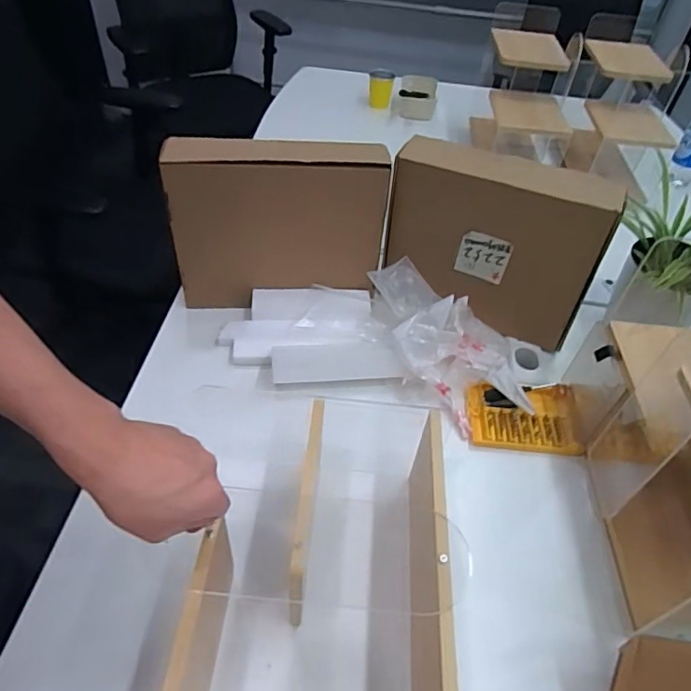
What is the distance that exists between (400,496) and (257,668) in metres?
0.246

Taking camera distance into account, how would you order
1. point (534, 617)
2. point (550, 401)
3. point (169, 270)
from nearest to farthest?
point (534, 617) → point (550, 401) → point (169, 270)

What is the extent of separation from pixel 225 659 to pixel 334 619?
0.388ft

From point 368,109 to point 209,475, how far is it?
1315 millimetres

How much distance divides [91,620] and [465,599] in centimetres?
39.9

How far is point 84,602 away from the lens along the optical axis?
1.808 feet

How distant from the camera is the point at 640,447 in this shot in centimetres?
72.6

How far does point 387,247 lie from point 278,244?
0.638 ft

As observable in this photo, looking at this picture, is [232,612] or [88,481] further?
[232,612]

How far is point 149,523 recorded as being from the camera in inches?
15.23

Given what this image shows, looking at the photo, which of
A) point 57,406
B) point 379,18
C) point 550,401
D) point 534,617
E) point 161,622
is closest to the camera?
point 57,406

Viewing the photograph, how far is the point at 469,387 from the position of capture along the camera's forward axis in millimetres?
785

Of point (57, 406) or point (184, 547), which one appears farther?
point (184, 547)

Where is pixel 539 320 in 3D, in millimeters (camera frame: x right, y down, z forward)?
(298, -38, 814)

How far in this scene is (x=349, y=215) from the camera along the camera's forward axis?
0.852 meters

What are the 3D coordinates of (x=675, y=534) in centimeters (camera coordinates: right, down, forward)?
(39.5, 22.6, 63.4)

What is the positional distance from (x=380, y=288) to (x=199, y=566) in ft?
1.755

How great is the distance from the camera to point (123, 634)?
20.78 inches

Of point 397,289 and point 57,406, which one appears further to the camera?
point 397,289

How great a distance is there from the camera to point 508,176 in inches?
28.49

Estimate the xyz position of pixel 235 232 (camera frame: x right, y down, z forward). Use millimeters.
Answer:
(-191, -198, 925)

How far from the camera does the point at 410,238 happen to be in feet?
2.747

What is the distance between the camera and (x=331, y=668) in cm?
54.0
